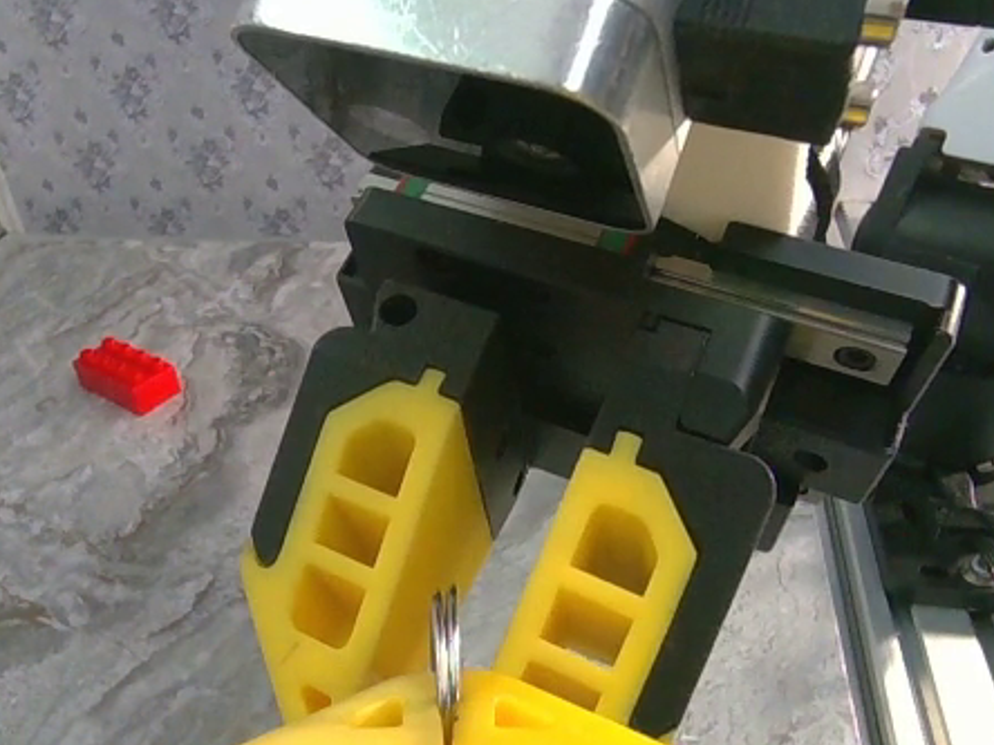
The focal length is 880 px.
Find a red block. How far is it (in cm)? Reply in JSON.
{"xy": [128, 376], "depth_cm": 51.7}
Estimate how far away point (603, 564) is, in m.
0.128
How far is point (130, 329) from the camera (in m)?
0.605
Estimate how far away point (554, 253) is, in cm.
13.3
